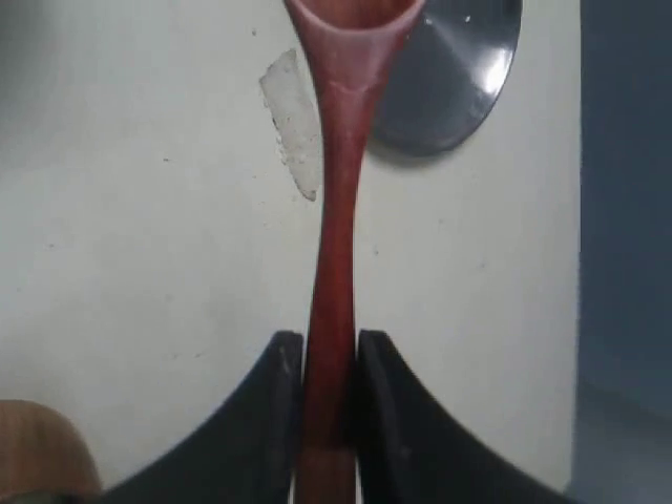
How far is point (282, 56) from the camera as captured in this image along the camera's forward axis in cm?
29.5

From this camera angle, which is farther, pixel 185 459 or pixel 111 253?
pixel 111 253

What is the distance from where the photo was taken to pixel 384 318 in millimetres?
401

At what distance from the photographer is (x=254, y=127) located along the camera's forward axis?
292 mm

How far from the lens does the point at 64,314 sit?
245 millimetres

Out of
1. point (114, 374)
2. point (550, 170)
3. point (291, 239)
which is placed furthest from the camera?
point (550, 170)

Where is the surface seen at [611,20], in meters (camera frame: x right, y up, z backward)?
(0.255, 0.193, -0.480)

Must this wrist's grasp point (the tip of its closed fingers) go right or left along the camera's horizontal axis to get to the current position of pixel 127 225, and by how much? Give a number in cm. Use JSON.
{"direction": "left", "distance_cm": 10.1}

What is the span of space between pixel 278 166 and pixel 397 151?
101 mm

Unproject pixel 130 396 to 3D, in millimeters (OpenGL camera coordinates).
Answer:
(-108, -88, -276)

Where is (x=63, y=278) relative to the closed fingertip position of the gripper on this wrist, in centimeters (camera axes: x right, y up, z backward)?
(-12.5, 0.9, -12.1)

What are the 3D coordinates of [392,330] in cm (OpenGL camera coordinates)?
(4.6, -7.9, -41.0)

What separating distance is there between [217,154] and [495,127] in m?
0.261

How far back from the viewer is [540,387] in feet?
2.039

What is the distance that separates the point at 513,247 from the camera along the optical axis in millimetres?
504

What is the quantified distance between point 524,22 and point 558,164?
0.152 metres

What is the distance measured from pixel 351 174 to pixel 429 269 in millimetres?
333

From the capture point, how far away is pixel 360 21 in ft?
0.335

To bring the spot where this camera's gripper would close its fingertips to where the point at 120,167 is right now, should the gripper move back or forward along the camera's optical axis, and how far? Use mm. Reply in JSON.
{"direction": "forward", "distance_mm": 129}

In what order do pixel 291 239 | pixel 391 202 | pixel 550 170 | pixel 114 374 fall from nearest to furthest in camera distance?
1. pixel 114 374
2. pixel 291 239
3. pixel 391 202
4. pixel 550 170

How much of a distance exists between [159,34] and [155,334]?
152 millimetres

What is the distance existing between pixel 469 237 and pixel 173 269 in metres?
0.269

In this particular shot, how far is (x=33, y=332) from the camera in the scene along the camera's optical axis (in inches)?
9.35

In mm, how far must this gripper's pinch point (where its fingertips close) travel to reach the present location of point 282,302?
213

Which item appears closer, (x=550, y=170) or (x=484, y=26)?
(x=484, y=26)

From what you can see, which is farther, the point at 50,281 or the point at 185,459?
the point at 50,281

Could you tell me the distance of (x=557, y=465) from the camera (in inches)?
28.56
